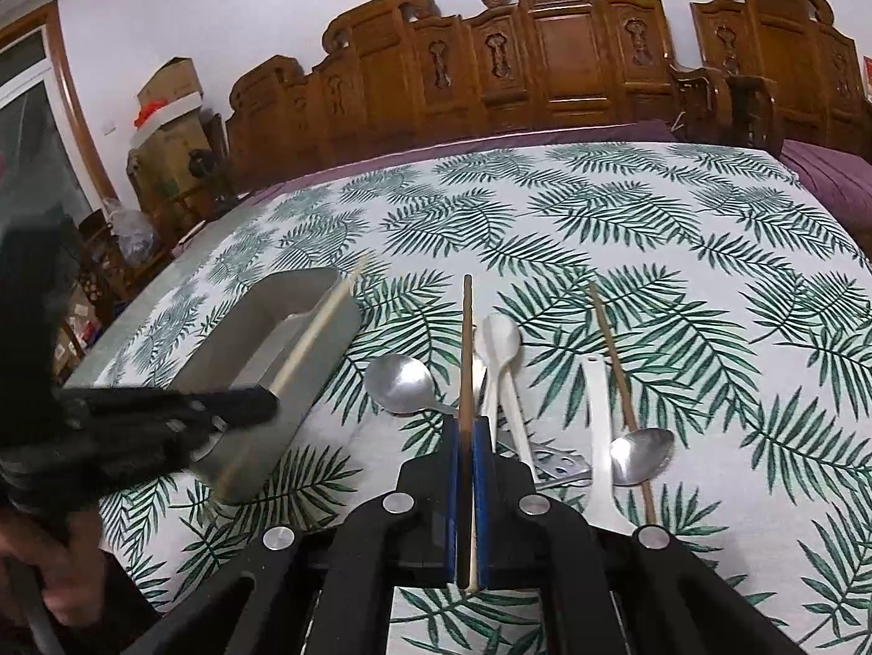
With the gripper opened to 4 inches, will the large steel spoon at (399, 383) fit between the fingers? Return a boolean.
True
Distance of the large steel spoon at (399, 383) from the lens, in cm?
25.2 centimetres.
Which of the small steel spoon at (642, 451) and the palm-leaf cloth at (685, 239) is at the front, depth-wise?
The small steel spoon.
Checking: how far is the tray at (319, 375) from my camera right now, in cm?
28.4 centimetres.
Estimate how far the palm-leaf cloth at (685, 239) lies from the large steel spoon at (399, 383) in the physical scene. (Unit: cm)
29.7 centimetres.
